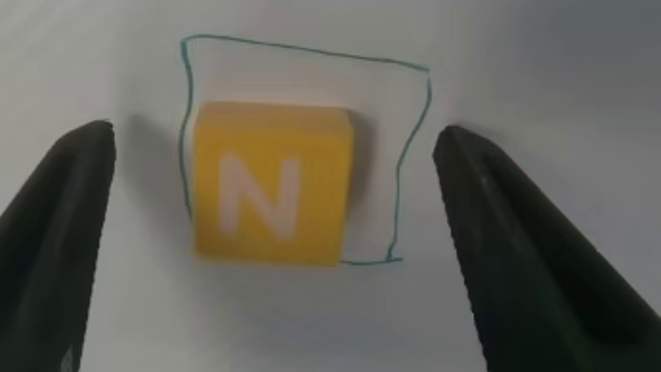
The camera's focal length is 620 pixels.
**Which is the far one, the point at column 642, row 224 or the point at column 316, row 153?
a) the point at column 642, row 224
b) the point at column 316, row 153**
a

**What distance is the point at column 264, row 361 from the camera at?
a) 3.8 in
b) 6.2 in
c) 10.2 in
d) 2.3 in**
b

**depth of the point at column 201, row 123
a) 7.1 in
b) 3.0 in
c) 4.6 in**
c

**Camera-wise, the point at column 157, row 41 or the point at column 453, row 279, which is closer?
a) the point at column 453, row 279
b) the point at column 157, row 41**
b

